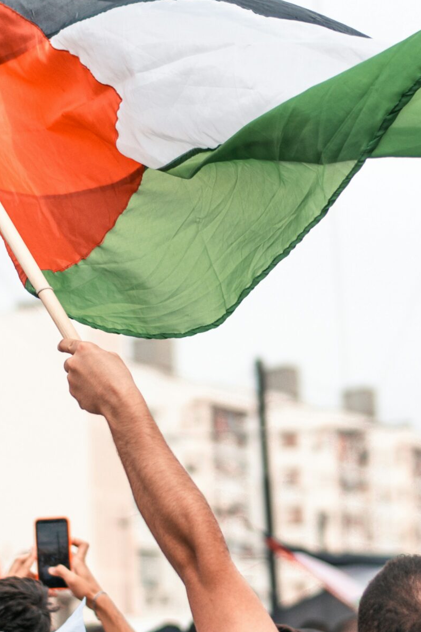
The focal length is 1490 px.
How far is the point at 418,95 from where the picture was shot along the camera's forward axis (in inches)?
162

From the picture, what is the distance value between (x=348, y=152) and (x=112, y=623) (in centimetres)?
171

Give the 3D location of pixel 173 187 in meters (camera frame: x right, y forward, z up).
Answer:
(-0.12, 4.60, 0.40)

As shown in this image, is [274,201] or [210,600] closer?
[210,600]

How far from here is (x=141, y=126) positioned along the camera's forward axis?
4.65m

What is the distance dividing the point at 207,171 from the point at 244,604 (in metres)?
2.04

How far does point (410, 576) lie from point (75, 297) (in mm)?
1516

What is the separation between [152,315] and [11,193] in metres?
0.62

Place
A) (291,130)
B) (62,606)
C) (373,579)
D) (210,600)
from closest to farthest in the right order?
(210,600) < (373,579) < (291,130) < (62,606)

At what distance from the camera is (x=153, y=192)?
15.2 feet

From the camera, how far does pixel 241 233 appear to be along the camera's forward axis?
4429 millimetres

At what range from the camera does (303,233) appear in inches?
167

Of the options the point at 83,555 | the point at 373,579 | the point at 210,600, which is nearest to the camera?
the point at 210,600

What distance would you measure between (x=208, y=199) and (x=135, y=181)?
0.29 meters

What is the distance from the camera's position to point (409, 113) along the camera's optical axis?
13.6 feet

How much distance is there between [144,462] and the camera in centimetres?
294

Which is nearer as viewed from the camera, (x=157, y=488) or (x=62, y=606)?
(x=157, y=488)

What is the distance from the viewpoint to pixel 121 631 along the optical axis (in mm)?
4825

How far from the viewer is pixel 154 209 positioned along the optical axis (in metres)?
4.62

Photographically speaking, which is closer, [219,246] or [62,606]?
[219,246]

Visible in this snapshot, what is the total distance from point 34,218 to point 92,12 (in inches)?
27.2

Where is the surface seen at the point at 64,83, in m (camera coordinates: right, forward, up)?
(-0.47, 4.80, 0.75)

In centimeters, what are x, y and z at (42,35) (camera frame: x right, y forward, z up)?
(-54, 480, 90)
